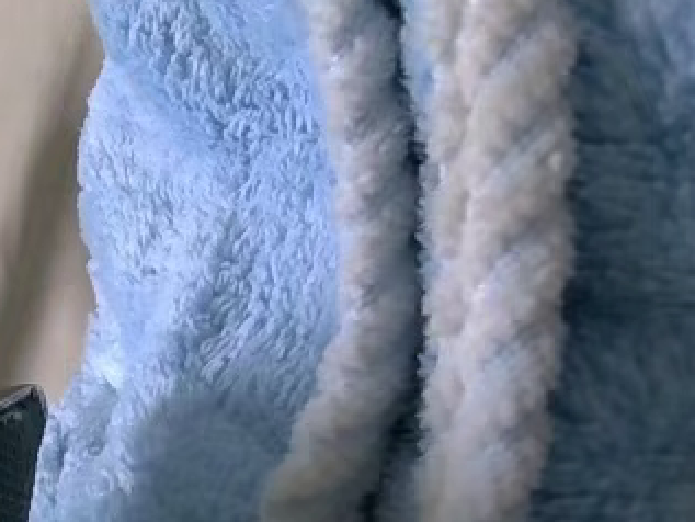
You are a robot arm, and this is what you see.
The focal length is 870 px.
[request] Give me the depth of pixel 641,244.
A: 3.8 in
B: 1.7 in
C: 1.2 in
D: 2.5 in
[reply] D: 2.5 in
[request] In this photo, does pixel 516,154 lie less than 4 in from the point the shot was taken from?
A: No
B: Yes
[reply] B: Yes
[request] Checking: how far is pixel 628,312 from my camera right now?
A: 1.7 in
B: 2.5 in
[reply] B: 2.5 in
